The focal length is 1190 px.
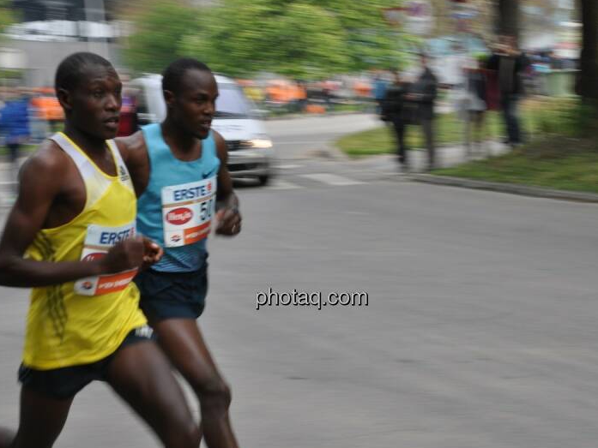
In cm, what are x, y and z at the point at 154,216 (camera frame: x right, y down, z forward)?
(-53, -3, 440)

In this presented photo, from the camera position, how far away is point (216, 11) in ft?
140

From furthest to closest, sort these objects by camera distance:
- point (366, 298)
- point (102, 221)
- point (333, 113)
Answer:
1. point (333, 113)
2. point (366, 298)
3. point (102, 221)

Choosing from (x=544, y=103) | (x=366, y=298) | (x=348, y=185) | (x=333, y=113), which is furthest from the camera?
(x=333, y=113)

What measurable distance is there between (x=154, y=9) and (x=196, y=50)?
15.2m

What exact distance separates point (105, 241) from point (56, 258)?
165 mm

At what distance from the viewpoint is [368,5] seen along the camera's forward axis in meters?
43.7

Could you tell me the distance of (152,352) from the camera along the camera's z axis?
3.96m

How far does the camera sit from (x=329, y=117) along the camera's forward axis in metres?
42.6

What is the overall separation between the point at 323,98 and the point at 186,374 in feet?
141

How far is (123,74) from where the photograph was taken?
2625 centimetres

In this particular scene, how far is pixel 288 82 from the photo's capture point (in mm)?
47171

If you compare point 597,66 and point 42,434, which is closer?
point 42,434

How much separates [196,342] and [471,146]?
17520mm

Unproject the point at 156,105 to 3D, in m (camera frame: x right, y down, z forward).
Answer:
(-2.28, -1.90, 19.12)

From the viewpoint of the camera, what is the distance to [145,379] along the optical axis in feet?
12.6

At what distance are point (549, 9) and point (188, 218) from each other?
54302 mm

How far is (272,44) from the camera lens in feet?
140

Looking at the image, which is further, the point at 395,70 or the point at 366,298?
the point at 395,70

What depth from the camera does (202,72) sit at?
14.4 feet

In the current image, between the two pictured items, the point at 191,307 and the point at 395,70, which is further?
the point at 395,70

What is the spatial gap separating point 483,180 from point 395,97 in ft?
10.9

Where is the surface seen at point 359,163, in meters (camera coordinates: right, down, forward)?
(1.14, -1.14, 22.32)
